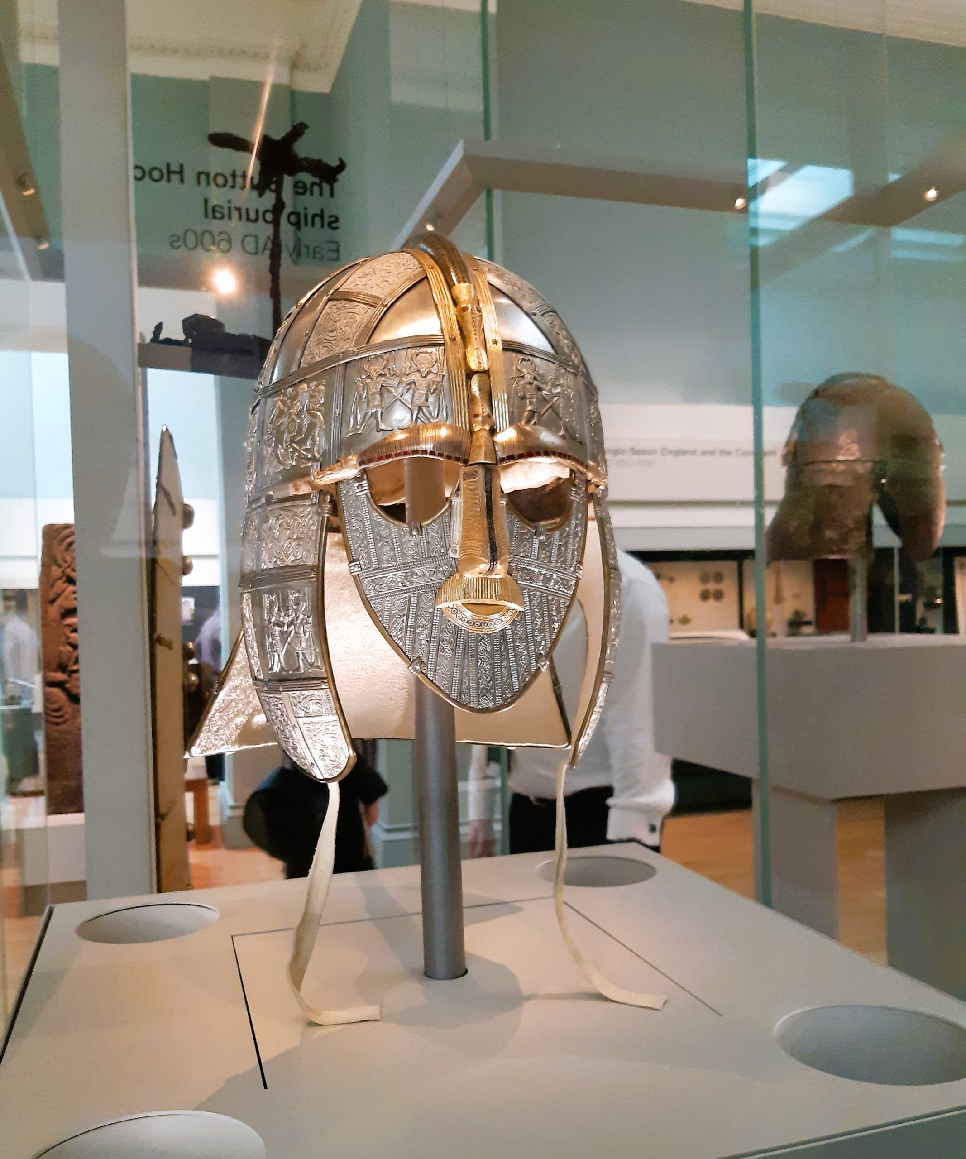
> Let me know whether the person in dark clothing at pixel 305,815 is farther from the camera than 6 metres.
No
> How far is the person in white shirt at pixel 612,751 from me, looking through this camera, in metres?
Approximately 3.531 metres
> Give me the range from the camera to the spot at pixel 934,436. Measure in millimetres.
Approximately 2800 millimetres
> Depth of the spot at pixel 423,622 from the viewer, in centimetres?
Approximately 218.0 centimetres
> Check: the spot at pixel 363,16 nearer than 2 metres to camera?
No
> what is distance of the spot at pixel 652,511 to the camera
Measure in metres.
Approximately 4.223 metres
